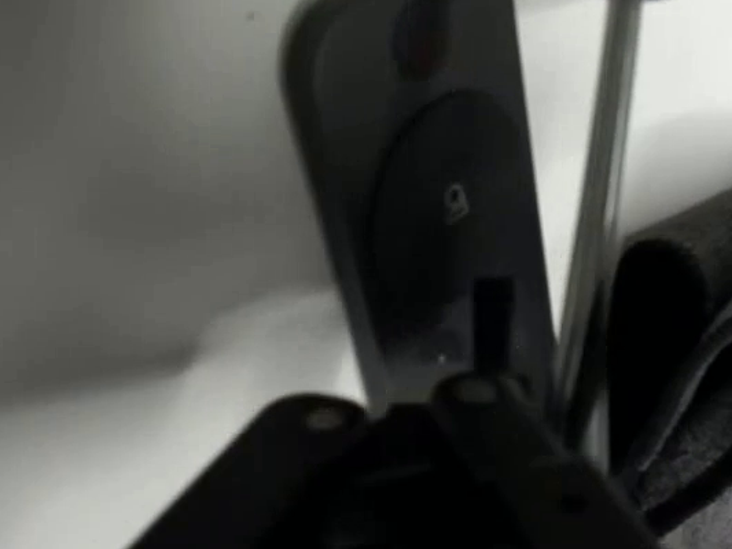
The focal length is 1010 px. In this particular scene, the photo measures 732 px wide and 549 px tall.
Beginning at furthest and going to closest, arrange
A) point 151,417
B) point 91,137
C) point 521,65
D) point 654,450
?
point 654,450 > point 521,65 > point 151,417 > point 91,137

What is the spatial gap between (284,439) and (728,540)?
0.239m

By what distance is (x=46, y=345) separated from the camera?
14.0 cm

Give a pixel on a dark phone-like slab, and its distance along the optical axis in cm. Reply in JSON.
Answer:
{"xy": [452, 144], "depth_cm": 17.2}

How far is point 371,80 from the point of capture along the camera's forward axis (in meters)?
0.156

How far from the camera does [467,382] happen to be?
0.417ft

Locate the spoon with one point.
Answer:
(611, 102)

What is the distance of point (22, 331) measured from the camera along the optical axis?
0.137 metres

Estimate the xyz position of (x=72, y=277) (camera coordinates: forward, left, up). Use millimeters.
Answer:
(139, 39, 0)

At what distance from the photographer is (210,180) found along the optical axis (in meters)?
0.149

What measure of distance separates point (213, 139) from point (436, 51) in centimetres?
4.1

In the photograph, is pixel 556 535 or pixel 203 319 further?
pixel 203 319

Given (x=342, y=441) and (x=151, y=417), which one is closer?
(x=342, y=441)

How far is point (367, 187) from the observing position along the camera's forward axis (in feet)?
0.532

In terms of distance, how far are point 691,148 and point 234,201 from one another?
5.30 inches

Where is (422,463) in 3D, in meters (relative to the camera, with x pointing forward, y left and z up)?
(0.120, -0.007, -0.022)

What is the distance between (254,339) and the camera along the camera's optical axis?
16.5 cm

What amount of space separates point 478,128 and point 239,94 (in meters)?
0.046

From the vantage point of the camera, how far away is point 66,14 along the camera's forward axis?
12.7cm
